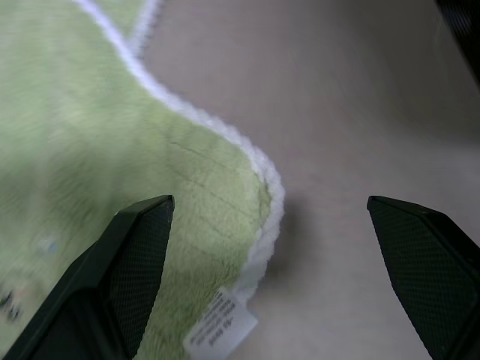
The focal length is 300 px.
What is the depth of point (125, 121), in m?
0.16
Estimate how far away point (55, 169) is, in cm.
14.5
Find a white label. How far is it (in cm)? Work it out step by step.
Pixel: (226, 322)
Opposite edges: (200, 317), (235, 347)
Apparent size = √((235 − 200)² + (347 − 317)²) = 46 px
Actual size ≈ 1.9 cm
Distance = focal length × actual size ÷ apparent size = 300 × 1.9 ÷ 46 = 12.4 cm
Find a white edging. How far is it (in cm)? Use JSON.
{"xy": [260, 251], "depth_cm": 13.7}
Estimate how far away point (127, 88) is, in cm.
16.7
